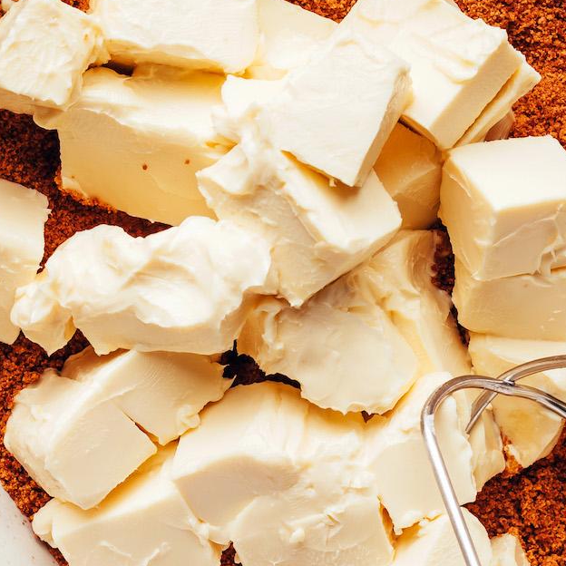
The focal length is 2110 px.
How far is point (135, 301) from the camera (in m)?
0.351
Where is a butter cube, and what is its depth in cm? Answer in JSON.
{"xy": [146, 288], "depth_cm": 35.2}
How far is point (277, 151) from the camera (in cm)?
34.7
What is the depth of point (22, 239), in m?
0.363
